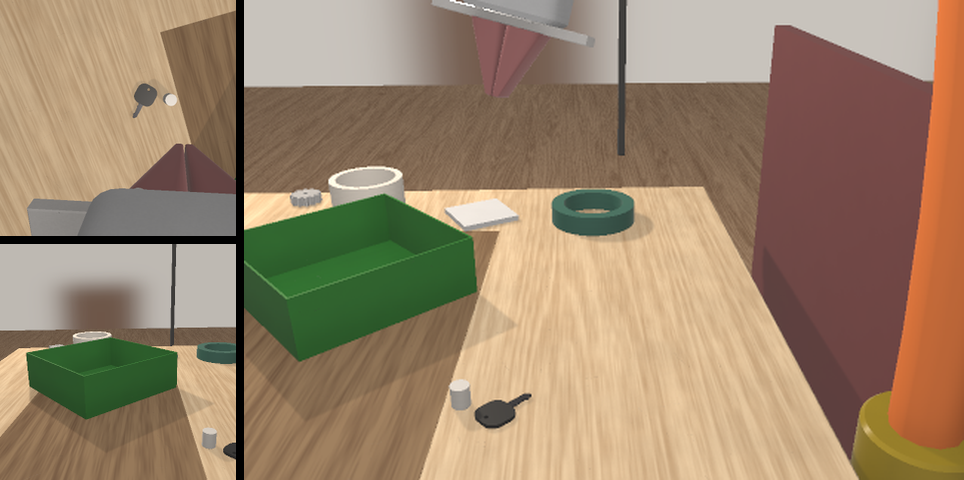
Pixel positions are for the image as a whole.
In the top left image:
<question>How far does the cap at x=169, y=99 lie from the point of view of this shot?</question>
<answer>358 mm.</answer>
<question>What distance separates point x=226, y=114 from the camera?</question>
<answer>381 mm.</answer>
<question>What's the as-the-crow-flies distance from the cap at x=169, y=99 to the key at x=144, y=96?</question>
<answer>35 mm.</answer>
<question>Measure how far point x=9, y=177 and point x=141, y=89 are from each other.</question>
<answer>208 mm.</answer>
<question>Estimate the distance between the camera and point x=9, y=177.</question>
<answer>388 mm.</answer>
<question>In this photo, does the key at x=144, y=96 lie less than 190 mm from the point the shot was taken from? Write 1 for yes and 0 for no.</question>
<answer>0</answer>
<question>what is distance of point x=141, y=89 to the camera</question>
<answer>370 mm.</answer>
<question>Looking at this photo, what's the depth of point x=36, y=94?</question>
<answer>372 mm.</answer>
